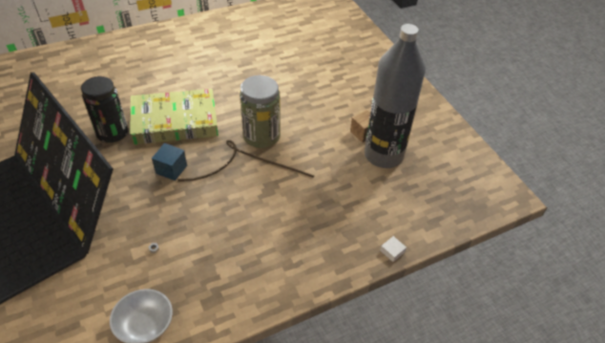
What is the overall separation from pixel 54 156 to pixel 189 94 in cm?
33.1

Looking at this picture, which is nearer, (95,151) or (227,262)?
(95,151)

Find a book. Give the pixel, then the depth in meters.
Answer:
(173,117), 1.196 meters

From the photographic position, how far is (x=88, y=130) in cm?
120.6

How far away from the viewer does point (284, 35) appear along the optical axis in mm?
1461

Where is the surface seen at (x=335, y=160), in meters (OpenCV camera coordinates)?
(0.071, -0.024, 1.169)

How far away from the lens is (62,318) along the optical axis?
0.915 m

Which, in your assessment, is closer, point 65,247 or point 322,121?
point 65,247

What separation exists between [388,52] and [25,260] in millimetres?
732

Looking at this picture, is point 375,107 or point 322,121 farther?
point 322,121

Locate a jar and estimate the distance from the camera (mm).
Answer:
(260, 111), 1101 mm

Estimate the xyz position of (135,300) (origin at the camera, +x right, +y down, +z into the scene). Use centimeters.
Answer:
(-27.5, 21.3, 92.1)

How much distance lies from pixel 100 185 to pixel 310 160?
0.426 m

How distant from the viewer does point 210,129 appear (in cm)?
118.8

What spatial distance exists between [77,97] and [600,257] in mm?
1848

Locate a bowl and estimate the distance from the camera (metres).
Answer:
(141, 316), 0.915 metres

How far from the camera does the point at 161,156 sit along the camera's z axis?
1.099 meters

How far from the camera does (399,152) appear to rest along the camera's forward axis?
3.703 feet

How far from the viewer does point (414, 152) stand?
119.1 centimetres

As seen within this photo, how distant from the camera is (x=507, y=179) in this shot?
3.761 ft
